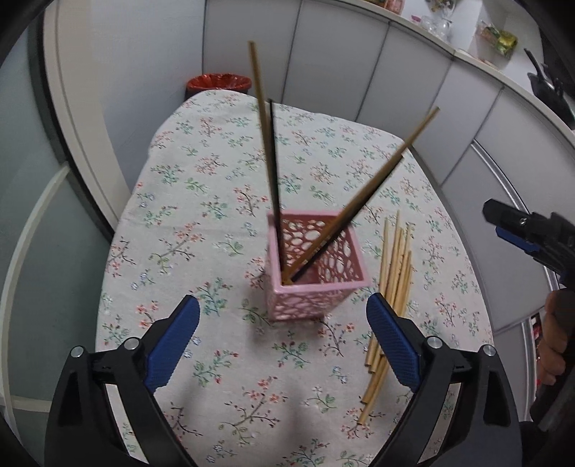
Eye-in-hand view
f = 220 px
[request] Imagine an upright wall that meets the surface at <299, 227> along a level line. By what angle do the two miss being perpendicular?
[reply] Approximately 83°.
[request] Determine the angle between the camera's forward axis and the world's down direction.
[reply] Approximately 36°.
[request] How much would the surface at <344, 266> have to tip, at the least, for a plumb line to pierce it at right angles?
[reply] Approximately 89°.
